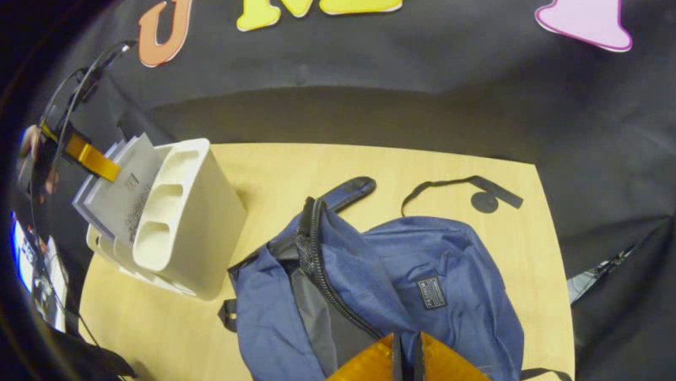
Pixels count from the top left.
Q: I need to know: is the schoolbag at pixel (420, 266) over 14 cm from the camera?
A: yes
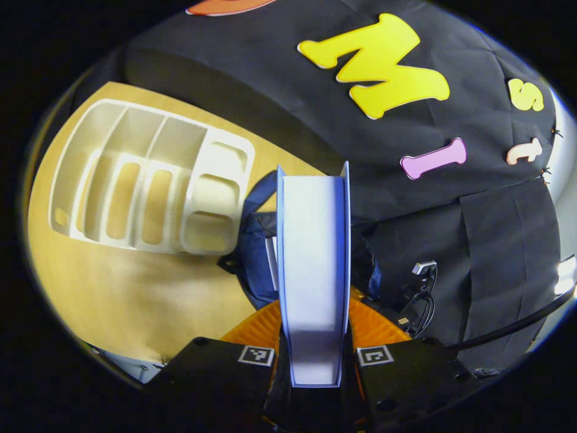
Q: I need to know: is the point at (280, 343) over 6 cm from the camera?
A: yes
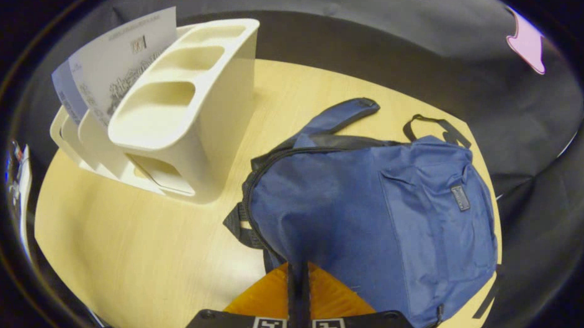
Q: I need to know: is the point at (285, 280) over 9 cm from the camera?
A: yes
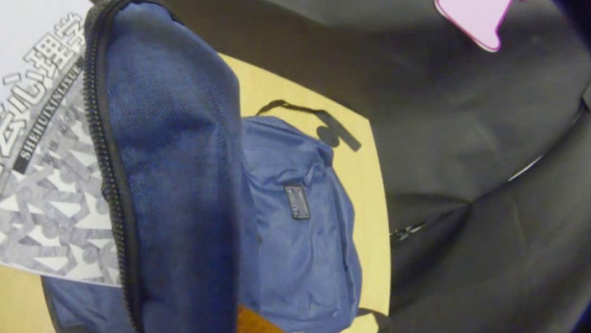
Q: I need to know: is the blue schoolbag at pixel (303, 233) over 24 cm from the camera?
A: yes
